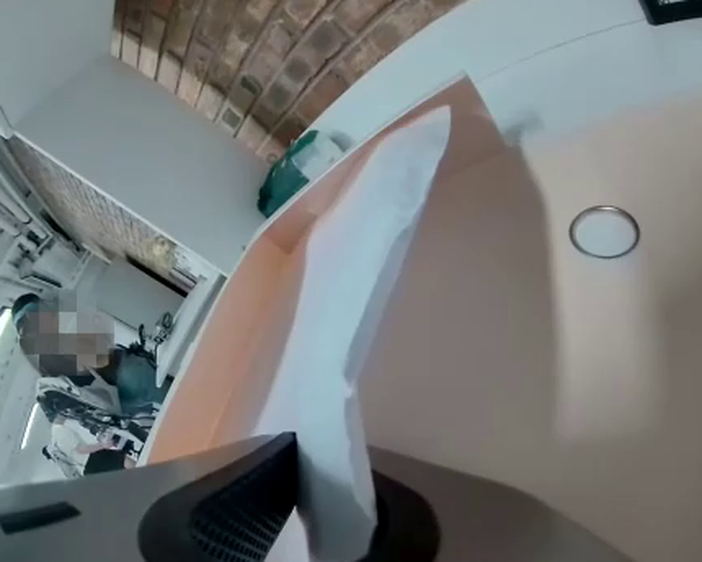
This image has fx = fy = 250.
(1) What is the distance between the camera and pixel 75,285?
A) 112 cm B) 168 cm
Solution: B)
(2) Which is the far one, pixel 152,278 or pixel 485,423?
A) pixel 485,423 B) pixel 152,278
Solution: B)
(3) Length of the straight line joining pixel 162,352 and pixel 75,285?
A) 207 cm B) 408 cm C) 105 cm D) 802 cm
Solution: A)
(4) I'd like the distance from the camera to pixel 85,293.
A) 172 cm B) 246 cm
Solution: A)
